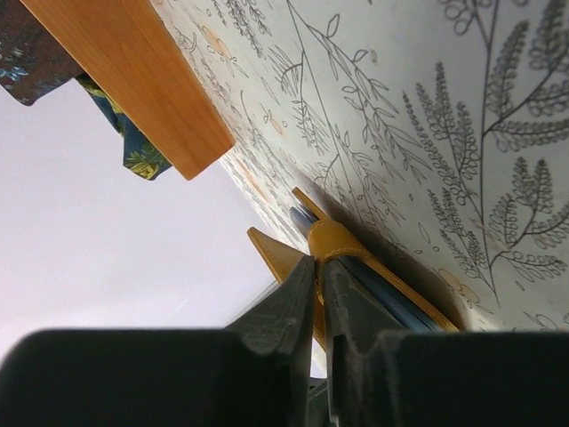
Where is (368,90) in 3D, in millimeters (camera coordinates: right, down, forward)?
(19, -27, 84)

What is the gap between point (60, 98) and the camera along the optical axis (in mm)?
447

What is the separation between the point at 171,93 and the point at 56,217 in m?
0.37

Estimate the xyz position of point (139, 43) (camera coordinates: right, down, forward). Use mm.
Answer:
(-79, -94, 220)

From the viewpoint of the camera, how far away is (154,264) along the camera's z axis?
70.7cm

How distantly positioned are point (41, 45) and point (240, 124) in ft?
0.36

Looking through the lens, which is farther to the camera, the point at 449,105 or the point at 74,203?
the point at 74,203

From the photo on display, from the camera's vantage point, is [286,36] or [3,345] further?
[3,345]

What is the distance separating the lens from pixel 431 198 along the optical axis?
94 millimetres

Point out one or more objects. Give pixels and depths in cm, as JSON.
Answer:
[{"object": "card holder", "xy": [332, 238], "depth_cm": 16.7}, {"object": "credit cards", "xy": [389, 294], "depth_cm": 14.1}]

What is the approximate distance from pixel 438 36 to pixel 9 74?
23.8 centimetres

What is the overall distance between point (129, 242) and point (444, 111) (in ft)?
2.09

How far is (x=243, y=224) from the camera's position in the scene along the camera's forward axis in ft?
2.57

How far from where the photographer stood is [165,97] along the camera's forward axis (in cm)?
24.9

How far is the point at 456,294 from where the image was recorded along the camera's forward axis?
0.13 meters

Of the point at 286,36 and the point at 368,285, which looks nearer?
the point at 286,36

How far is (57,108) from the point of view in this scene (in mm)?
452

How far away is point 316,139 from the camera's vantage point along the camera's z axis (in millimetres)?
137
